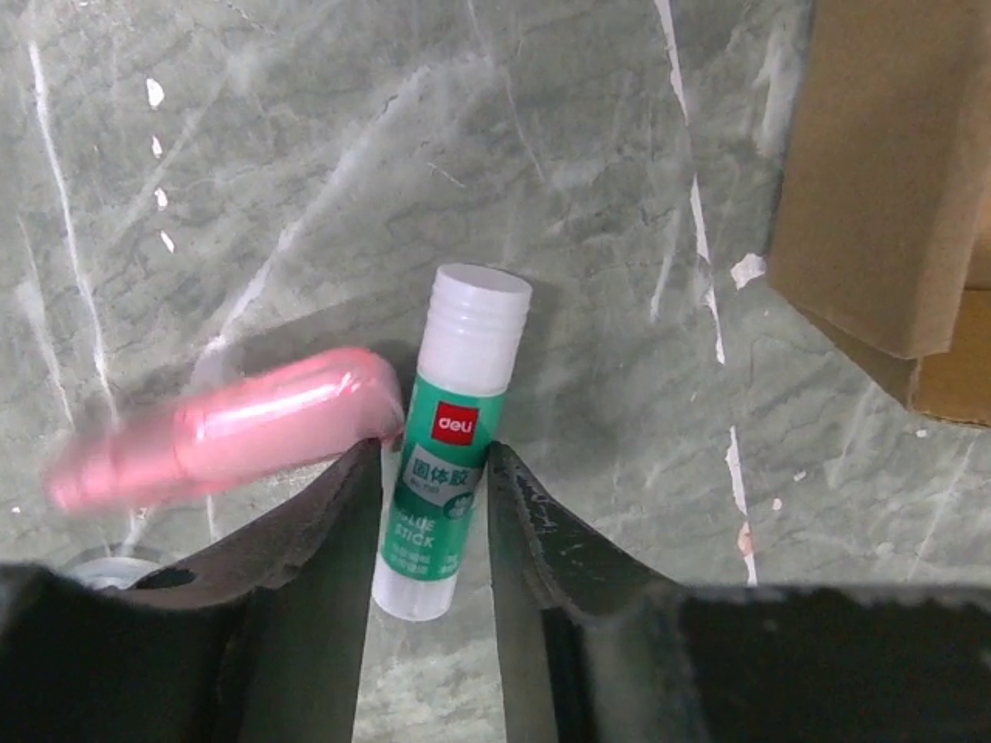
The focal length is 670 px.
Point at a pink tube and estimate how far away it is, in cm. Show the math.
Pixel: (282, 421)
Endpoints: (209, 393), (237, 483)
Span in the image = √((237 − 209)² + (483 − 393)²) = 94 px
True span ≈ 2.2 cm
Depth = focal length × true span ÷ span in the image = 670 × 2.2 ÷ 94 = 15.7 cm
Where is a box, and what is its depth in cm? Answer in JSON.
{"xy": [943, 259], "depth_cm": 8.8}
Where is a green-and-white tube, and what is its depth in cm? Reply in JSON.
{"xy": [479, 294], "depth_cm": 12.7}
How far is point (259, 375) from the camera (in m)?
0.150
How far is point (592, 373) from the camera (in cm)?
15.3
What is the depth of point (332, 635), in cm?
9.1
